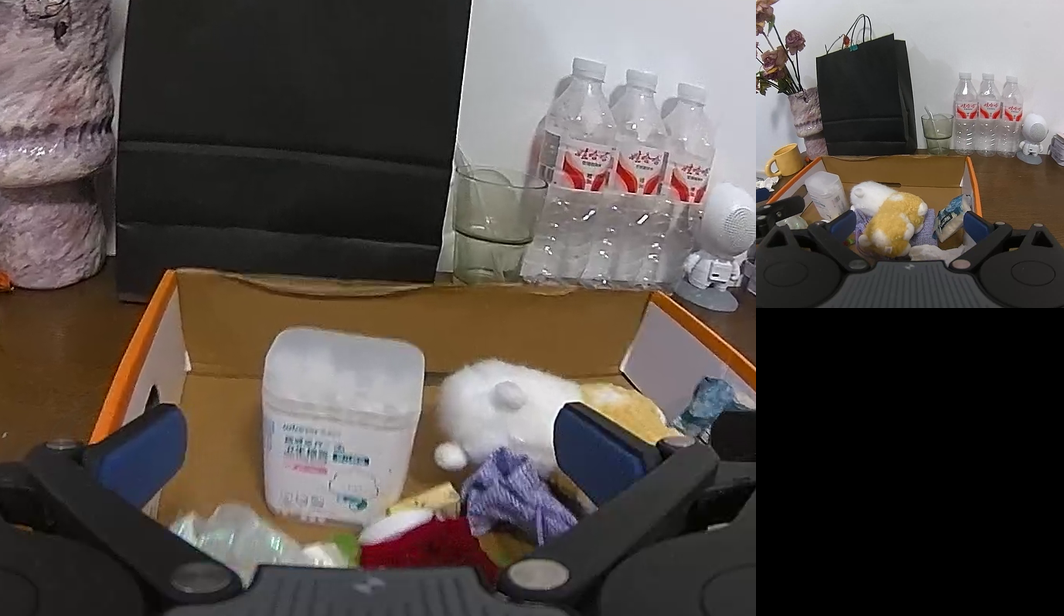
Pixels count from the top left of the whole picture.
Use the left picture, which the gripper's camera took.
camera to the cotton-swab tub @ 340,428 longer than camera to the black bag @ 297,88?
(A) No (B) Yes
(A) No
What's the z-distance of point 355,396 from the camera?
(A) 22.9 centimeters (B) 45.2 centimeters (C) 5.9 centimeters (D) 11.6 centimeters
(A) 22.9 centimeters
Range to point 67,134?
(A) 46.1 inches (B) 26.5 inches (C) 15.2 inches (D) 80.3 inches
(C) 15.2 inches
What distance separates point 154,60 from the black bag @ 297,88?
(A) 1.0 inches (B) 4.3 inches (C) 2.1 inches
(B) 4.3 inches
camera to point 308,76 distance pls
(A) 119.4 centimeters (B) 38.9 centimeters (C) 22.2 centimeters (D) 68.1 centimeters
(B) 38.9 centimeters
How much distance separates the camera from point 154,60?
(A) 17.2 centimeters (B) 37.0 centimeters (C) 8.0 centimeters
(B) 37.0 centimeters
